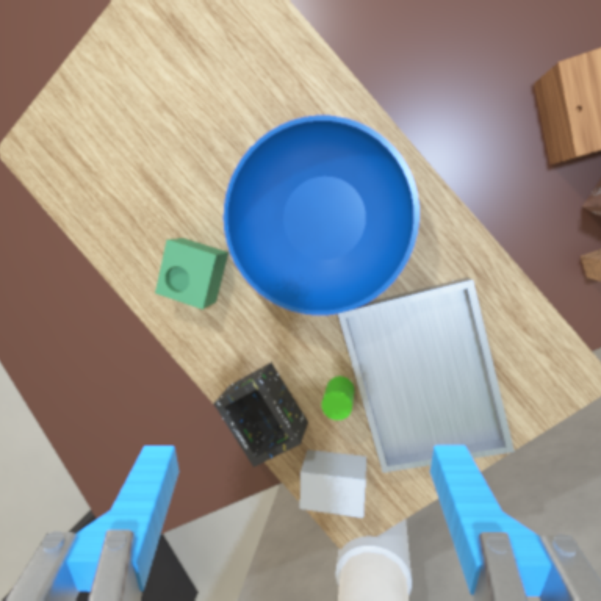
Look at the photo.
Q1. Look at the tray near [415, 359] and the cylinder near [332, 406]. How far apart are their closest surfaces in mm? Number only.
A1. 8

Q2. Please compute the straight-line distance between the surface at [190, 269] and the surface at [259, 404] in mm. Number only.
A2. 181

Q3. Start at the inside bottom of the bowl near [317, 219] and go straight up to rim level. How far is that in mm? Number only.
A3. 57

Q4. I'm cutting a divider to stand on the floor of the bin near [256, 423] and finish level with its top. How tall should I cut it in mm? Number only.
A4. 47

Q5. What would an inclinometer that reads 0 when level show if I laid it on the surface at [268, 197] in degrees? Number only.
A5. 34

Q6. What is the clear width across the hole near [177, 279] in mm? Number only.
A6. 29

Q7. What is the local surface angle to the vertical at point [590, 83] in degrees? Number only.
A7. 90

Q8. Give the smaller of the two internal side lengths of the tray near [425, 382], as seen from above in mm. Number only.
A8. 127

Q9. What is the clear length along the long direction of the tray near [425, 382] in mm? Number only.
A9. 176

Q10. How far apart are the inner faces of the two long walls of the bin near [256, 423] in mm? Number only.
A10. 46

